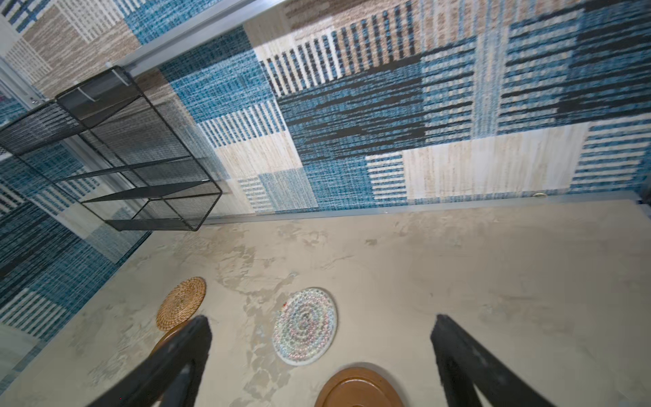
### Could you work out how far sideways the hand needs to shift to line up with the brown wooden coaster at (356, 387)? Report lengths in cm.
right: 4.3 centimetres

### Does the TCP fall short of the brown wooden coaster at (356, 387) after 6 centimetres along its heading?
yes

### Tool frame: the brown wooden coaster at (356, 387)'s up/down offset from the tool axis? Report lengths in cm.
down: 22.3 centimetres

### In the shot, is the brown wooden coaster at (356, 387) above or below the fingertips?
below

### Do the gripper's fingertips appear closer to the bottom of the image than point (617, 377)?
no

